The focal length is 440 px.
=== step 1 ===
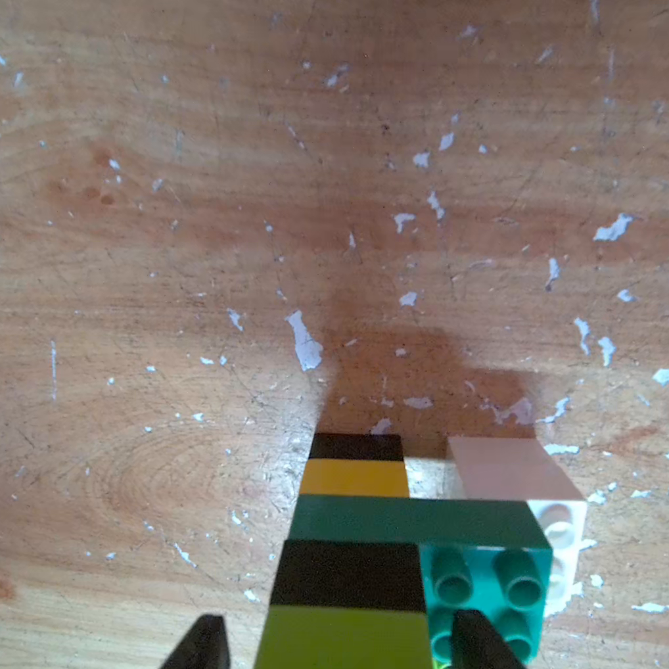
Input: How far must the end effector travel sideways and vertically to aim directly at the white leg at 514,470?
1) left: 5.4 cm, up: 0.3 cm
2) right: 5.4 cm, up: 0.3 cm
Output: 2) right: 5.4 cm, up: 0.3 cm
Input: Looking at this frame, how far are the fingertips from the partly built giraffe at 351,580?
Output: 1.2 cm
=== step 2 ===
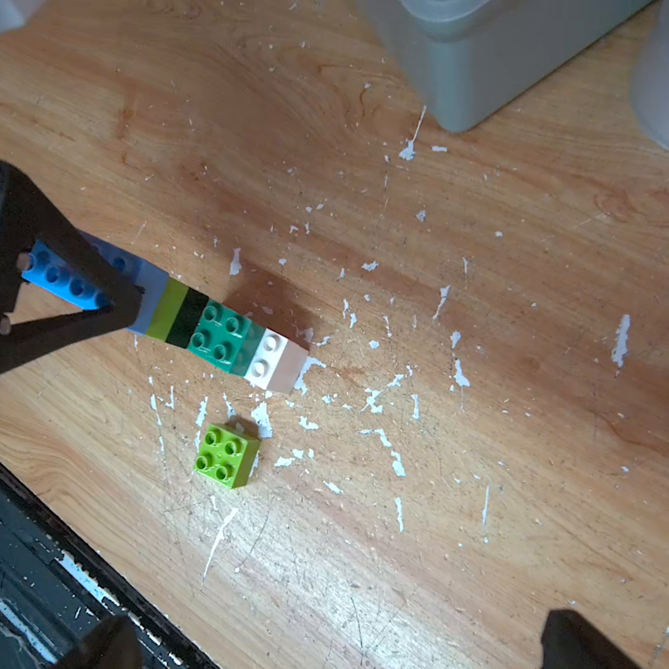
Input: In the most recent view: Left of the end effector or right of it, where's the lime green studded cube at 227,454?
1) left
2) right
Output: 1) left
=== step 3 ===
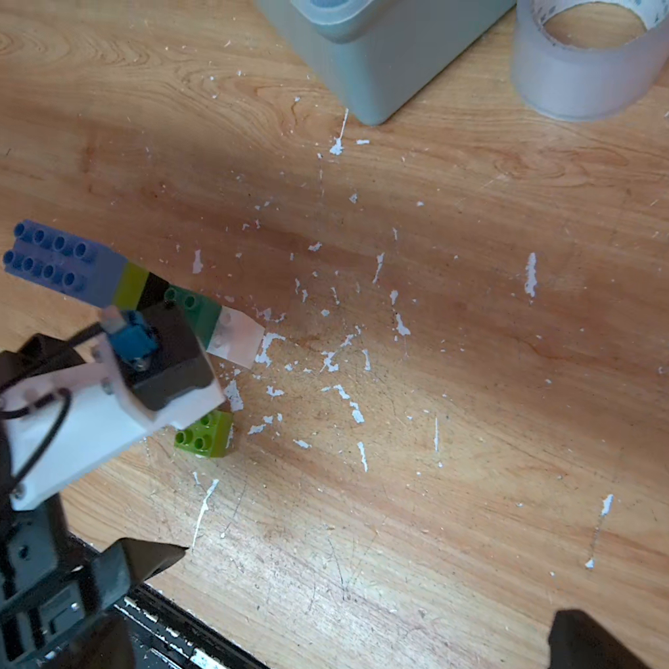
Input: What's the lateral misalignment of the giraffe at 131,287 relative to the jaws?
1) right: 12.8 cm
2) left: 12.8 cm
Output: 2) left: 12.8 cm
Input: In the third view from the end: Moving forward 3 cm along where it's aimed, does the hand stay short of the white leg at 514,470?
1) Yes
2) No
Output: 1) Yes
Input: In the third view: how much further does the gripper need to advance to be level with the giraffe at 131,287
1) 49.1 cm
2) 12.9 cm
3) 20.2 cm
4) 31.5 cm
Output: 3) 20.2 cm
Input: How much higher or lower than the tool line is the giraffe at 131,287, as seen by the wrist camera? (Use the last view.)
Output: up: 1.6 cm
